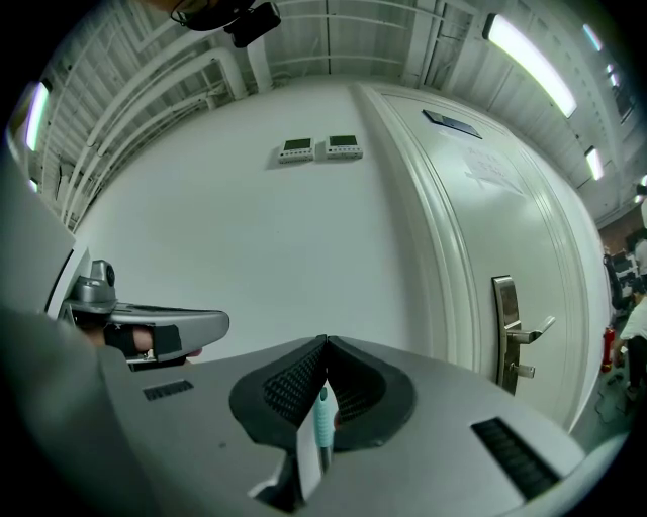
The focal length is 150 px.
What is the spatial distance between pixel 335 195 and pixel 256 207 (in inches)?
6.31

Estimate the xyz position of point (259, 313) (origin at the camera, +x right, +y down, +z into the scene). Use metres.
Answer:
(-0.103, 0.087, 0.220)

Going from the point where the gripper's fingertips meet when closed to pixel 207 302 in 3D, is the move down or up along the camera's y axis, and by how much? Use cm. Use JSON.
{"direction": "down", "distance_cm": 2.6}

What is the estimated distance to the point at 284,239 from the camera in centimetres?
25.9

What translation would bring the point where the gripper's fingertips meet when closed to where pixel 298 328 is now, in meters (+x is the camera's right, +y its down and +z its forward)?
(-0.032, 0.051, 0.105)

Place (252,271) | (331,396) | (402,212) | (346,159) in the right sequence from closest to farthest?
(331,396), (252,271), (402,212), (346,159)

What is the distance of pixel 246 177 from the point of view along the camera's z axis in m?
0.319

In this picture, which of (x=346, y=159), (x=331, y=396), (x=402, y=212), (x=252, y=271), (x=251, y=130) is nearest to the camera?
(x=331, y=396)

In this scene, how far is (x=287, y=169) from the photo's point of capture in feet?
1.043

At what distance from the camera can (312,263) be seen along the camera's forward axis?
243 mm

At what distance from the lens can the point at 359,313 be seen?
21.6cm

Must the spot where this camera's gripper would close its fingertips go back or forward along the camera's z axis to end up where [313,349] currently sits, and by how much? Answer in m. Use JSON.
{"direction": "back", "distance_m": 0.020}

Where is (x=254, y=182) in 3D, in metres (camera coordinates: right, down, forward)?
(-0.163, -0.175, 0.311)

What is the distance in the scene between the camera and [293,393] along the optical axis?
64mm

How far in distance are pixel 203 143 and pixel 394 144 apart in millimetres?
676

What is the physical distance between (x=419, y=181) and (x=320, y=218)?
21.1cm

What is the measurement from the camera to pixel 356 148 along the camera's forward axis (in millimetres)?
314

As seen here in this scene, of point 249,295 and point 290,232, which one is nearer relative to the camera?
point 249,295

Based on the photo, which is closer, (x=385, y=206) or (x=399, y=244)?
(x=399, y=244)

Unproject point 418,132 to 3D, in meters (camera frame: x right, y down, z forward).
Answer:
(0.307, -0.418, 0.376)

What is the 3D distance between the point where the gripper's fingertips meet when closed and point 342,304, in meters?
0.120

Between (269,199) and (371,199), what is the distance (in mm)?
204

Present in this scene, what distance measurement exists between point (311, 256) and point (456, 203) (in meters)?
0.350

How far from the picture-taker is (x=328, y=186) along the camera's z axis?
0.294m

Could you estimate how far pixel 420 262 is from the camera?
0.234m

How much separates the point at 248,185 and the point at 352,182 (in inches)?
9.17
